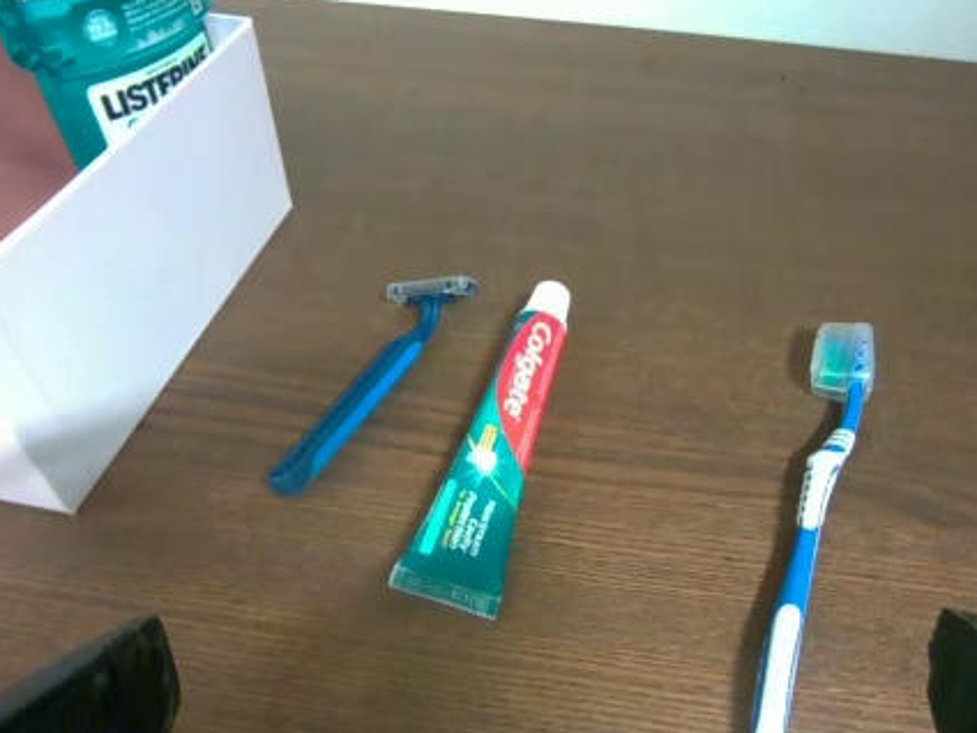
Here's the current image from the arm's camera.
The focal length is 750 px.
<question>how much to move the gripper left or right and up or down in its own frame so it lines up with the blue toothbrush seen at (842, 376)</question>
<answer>12.3 centimetres right; 5.1 centimetres down</answer>
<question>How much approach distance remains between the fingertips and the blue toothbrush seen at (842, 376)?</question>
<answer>~20.5 centimetres</answer>
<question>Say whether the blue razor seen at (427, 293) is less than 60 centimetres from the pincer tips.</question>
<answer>Yes</answer>
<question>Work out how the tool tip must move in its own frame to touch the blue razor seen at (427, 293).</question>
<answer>5.0 centimetres left; 3.1 centimetres down; 24.8 centimetres forward</answer>
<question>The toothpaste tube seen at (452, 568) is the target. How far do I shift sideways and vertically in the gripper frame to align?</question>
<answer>2.7 centimetres left; 8.0 centimetres down</answer>
